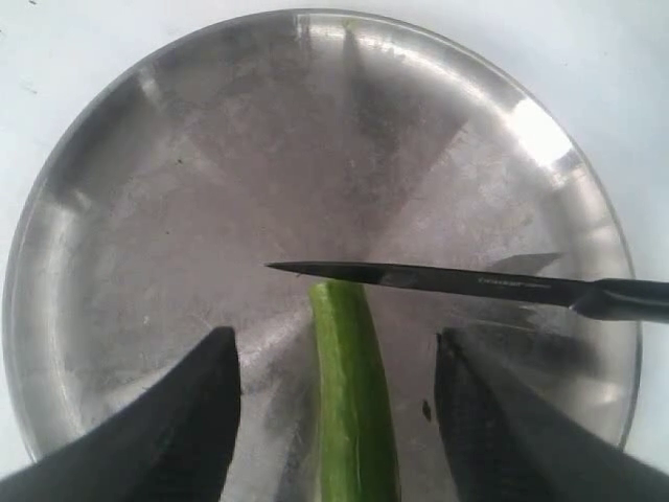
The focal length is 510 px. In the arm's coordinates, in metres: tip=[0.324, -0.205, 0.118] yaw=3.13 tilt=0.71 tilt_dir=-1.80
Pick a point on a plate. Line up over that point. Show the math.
Plate: pixel (286, 135)
Where the gripper would land: (291, 382)
Error right in the picture: about -0.006 m
Error up in the picture: about 0.111 m
Picture right, in the arm's axes = (cos(yaw), sin(yaw)) = (cos(3.13), sin(3.13)) = (-1.000, 0.012)
Picture up, in the arm's axes = (-sin(yaw), cos(yaw)) = (-0.012, -1.000)
Move = error right * picture right + error up * picture up = -0.006 * (-1.000, 0.012) + 0.111 * (-0.012, -1.000) = (0.005, -0.111) m
Goal = tip + move = (0.324, -0.205) + (0.005, -0.111) = (0.329, -0.316) m
Length of the move = sqrt(0.005^2 + (-0.111)^2) = 0.111 m
Lined up before the move (within 0.02 m)? 0.111 >= 0.02, so no
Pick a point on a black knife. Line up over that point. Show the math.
Black knife: pixel (625, 303)
Where the gripper would land: (291, 382)
Error right in the picture: about 0.109 m
Error up in the picture: about 0.025 m
Picture right, in the arm's axes = (cos(yaw), sin(yaw)) = (cos(3.13), sin(3.13)) = (-1.000, 0.012)
Picture up, in the arm's axes = (-sin(yaw), cos(yaw)) = (-0.012, -1.000)
Move = error right * picture right + error up * picture up = 0.109 * (-1.000, 0.012) + 0.025 * (-0.012, -1.000) = (-0.109, -0.024) m
Goal = tip + move = (0.324, -0.205) + (-0.109, -0.024) = (0.215, -0.229) m
Length of the move = sqrt((-0.109)^2 + (-0.024)^2) = 0.112 m
Lined up before the move (within 0.02 m)? 0.112 >= 0.02, so no
